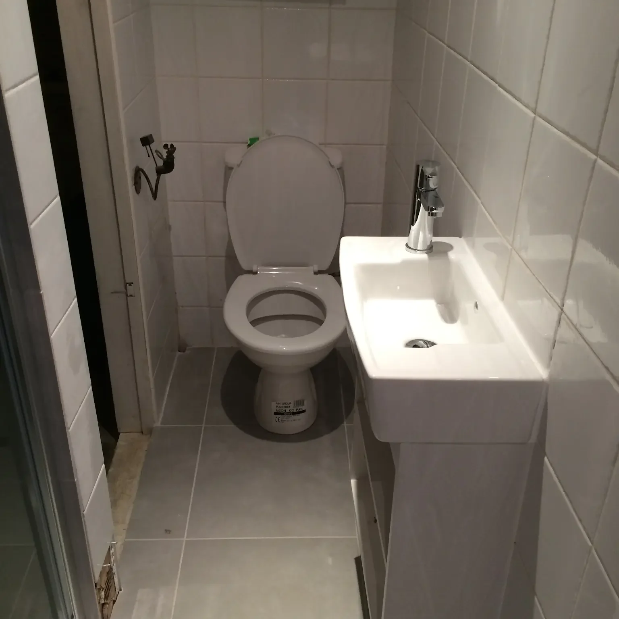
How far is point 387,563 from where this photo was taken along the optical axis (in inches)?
41.5

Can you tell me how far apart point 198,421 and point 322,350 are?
21.9 inches

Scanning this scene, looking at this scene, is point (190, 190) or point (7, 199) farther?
point (190, 190)

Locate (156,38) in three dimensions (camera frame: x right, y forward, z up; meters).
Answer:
(-0.48, 1.95, 0.85)

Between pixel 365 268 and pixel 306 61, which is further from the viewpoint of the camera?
pixel 306 61

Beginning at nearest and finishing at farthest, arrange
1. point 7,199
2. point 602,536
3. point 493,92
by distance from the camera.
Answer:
point 602,536, point 7,199, point 493,92

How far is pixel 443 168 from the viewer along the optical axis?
1.39m

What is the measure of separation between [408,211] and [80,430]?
108 centimetres

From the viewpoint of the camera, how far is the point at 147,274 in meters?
1.91

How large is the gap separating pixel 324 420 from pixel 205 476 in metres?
0.45

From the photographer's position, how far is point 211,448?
77.6 inches

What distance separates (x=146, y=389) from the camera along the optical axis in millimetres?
1978

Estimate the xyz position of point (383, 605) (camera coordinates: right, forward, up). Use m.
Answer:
(0.13, 1.10, -0.52)

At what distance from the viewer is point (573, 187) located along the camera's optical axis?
2.56 feet

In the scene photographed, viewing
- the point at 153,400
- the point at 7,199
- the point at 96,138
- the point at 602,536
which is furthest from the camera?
the point at 153,400

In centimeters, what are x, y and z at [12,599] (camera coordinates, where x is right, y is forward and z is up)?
(-53, 111, -52)

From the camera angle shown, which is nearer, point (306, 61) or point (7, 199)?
point (7, 199)

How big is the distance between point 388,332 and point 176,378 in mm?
1321

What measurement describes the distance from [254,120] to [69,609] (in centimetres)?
153

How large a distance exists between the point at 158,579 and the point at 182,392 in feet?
2.48

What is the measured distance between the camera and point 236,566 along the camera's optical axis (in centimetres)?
160

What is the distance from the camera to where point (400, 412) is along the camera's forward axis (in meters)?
0.89

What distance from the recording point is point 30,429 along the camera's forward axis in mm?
1038
